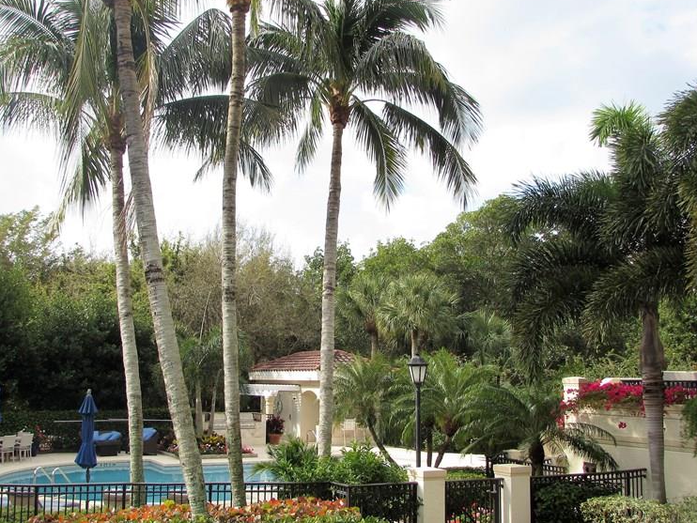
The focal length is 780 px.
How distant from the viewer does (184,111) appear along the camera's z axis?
1459 centimetres

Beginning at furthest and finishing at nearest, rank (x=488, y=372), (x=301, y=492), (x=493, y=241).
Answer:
(x=493, y=241) > (x=488, y=372) > (x=301, y=492)

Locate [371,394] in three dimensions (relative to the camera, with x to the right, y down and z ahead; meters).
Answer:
(0.62, 3.66, 21.37)

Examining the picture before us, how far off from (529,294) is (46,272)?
32511 millimetres

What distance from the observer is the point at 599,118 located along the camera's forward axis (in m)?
19.9

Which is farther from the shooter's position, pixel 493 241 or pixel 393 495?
pixel 493 241

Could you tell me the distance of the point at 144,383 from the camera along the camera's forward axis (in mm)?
29206

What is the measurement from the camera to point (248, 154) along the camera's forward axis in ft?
52.6

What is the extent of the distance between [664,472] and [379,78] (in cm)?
902

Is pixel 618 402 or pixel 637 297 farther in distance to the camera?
pixel 618 402

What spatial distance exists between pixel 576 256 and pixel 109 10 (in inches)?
372

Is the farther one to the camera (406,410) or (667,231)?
(406,410)

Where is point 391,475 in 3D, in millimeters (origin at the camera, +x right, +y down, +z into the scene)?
(687, 3481, 12694)

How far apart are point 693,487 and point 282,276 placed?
951 inches

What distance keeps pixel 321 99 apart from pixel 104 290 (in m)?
23.7

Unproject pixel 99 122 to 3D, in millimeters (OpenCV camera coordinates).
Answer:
(-4160, -2320, 12684)

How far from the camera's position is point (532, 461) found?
15.9m

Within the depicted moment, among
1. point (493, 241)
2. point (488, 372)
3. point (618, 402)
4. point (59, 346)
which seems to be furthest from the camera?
point (493, 241)

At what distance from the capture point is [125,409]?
93.6ft

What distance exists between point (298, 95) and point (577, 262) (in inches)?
244

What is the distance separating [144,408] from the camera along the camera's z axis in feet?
96.1

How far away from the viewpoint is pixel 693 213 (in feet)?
38.6

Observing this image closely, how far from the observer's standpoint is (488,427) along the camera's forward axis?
1595 cm
